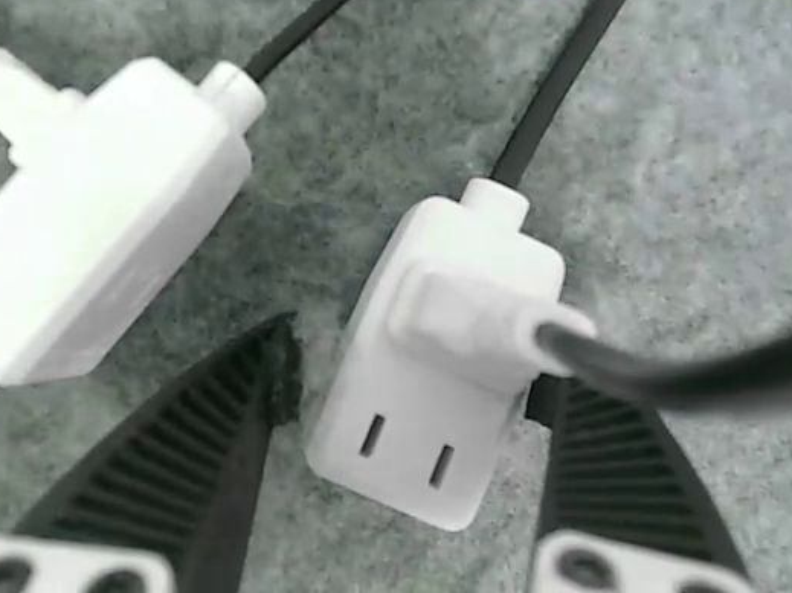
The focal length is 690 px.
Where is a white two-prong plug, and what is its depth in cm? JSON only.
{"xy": [125, 177], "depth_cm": 9.9}
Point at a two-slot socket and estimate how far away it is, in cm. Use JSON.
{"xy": [377, 426], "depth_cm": 10.9}
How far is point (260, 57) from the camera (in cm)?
11.9
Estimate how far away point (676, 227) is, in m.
0.138
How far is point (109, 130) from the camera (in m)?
0.100
